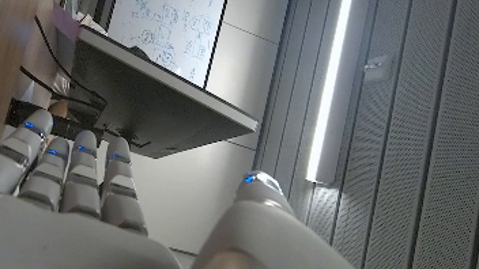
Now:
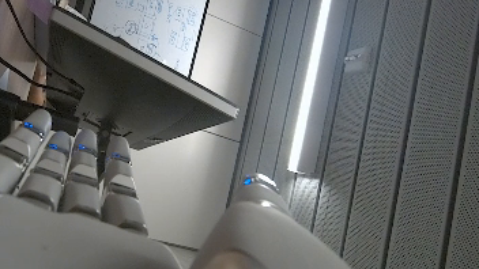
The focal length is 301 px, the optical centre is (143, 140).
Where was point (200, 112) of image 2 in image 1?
[218, 123]
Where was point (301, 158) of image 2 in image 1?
[319, 167]
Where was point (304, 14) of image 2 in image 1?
[321, 21]
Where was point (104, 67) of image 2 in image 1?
[127, 80]
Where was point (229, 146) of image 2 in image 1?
[245, 154]
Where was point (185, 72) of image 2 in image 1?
[199, 81]
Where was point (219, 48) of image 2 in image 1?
[235, 56]
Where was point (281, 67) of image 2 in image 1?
[298, 74]
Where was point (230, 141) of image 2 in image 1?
[246, 150]
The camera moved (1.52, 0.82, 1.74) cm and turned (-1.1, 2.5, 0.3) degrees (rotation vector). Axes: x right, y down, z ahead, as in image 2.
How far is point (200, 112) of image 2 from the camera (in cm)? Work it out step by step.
Match in image 1: (218, 123)
Lens distortion: small
With the camera's turn undone = (218, 123) rotated by (1.1, -2.5, -0.3) degrees = (204, 117)
Shift in y = 117 − 112 = 5 px, too small to triangulate
Depth by eye ≈ 59.3 cm
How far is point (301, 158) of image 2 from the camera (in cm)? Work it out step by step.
Match in image 1: (319, 167)
Lens distortion: small
With the camera's turn undone = (319, 167) rotated by (1.1, -2.5, -0.3) degrees = (302, 160)
Shift in y = 160 − 158 = 2 px, too small to triangulate
Depth by eye ≈ 175.3 cm
